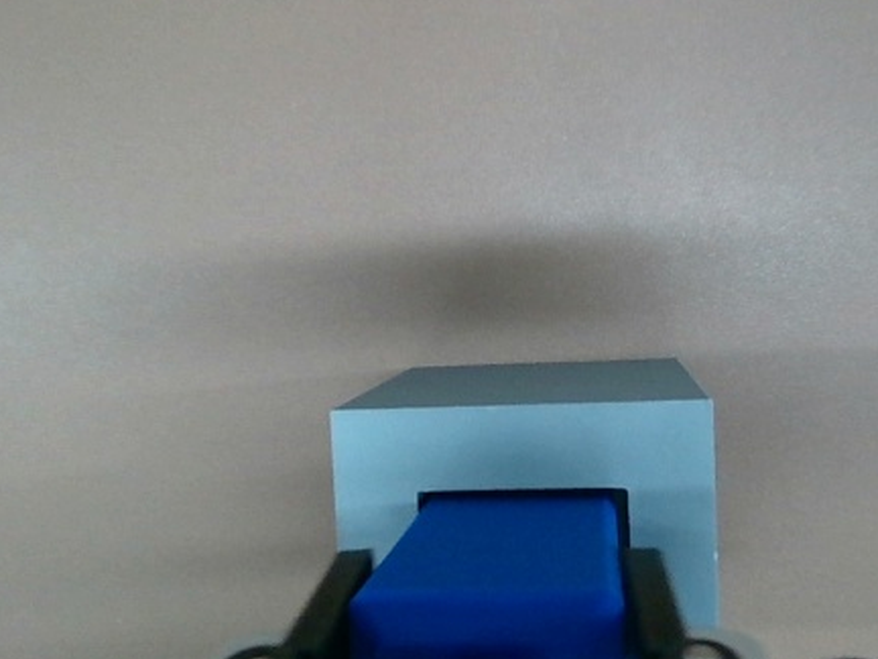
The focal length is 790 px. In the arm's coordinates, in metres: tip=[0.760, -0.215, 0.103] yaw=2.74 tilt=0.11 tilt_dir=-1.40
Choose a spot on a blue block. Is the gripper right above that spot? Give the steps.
Blue block: pixel (486, 633)
Spot straight below the gripper: (504, 567)
Offset right in the picture ≈ 0.001 m
Offset up in the picture ≈ 0.000 m
Picture right, in the arm's axes = (cos(yaw), sin(yaw)) = (cos(2.74), sin(2.74)) = (-0.920, 0.391)
Picture up, in the arm's axes = (-sin(yaw), cos(yaw)) = (-0.391, -0.920)
Move = offset right × picture right + offset up × picture up = 0.001 × (-0.920, 0.391) + 0.000 × (-0.391, -0.920) = (-0.001, 0.000) m
New position = tip + move = (0.760, -0.215) + (-0.001, 0.000) = (0.759, -0.215) m
Length of the move = √((-0.001)² + 0.000²) = 0.001 m
Lined up (within 0.02 m)? 0.001 < 0.02, so yes
